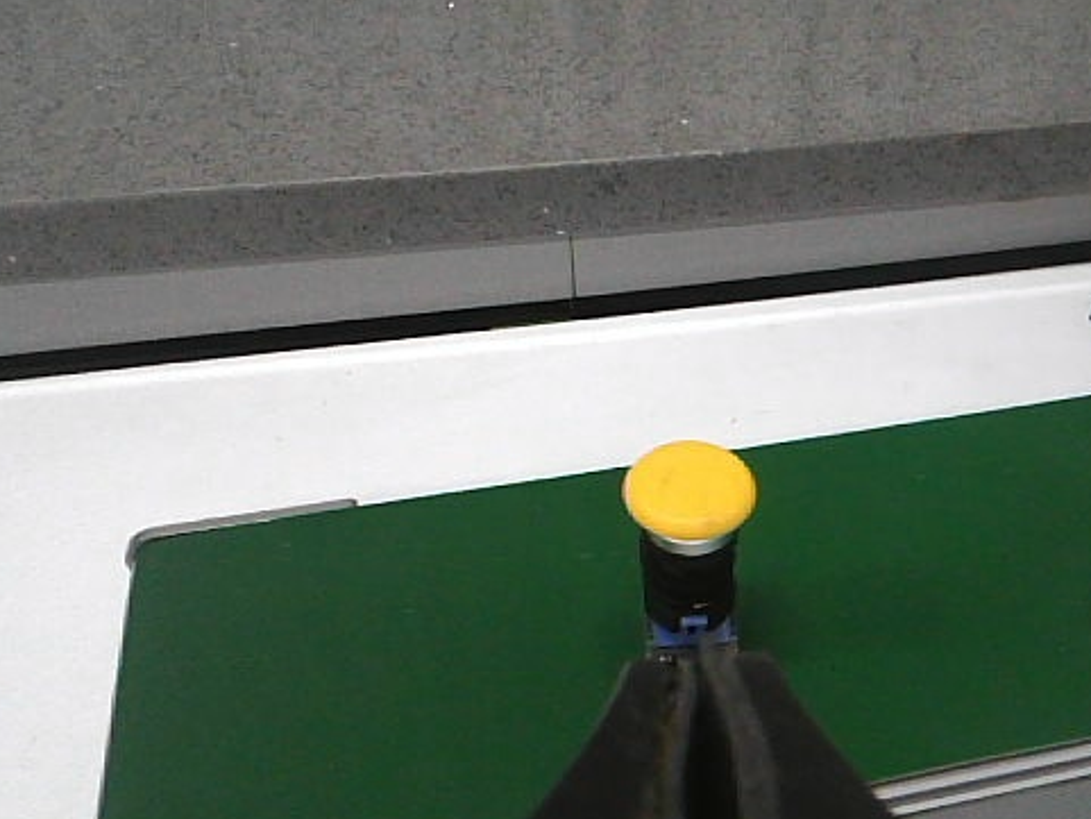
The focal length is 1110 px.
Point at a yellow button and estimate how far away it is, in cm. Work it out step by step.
Location: (692, 491)
Opposite edges: (624, 491), (754, 491)
Size in the image = 754 - 624 = 130 px
True size: about 3.5 cm
Distance from the camera = focal length * true size / size in the image = 1110 * 3.5 / 130 = 29.9 cm
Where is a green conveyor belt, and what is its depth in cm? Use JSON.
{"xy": [359, 686], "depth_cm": 35.7}
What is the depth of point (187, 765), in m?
0.34
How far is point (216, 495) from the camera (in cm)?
50.5
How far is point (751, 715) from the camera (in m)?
0.10
